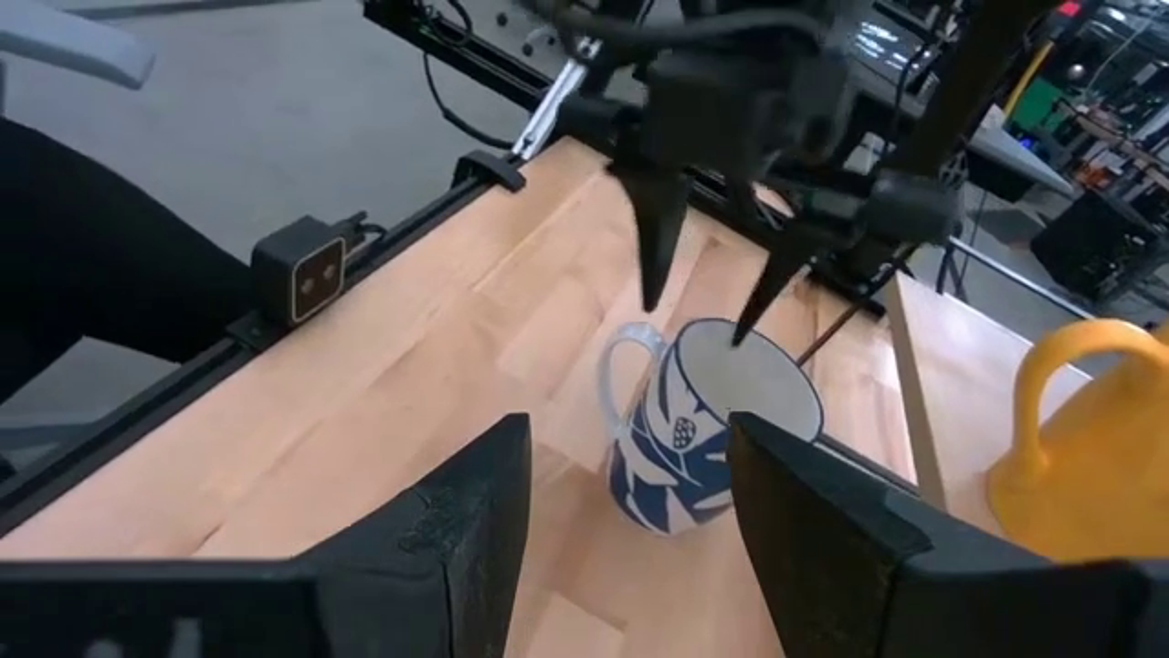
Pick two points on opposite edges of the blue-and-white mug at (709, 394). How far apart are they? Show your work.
True span ≈ 10.0 cm
Edge pixels: (702, 318), (722, 511)
Span in the image = √((722 - 702)² + (511 - 318)²) = 194 px
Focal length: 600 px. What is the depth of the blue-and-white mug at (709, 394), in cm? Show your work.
Distance from the camera = focal length × true span / span in the image = 600 × 10.0 / 194 = 30.9 cm
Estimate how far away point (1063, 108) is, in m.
4.69
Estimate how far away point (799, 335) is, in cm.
56.9
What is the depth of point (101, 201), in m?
0.46
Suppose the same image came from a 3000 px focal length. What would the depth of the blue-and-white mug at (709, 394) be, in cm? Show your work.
Distance from the camera = focal length × true span / span in the image = 3000 × 10.0 / 194 = 154.6 cm
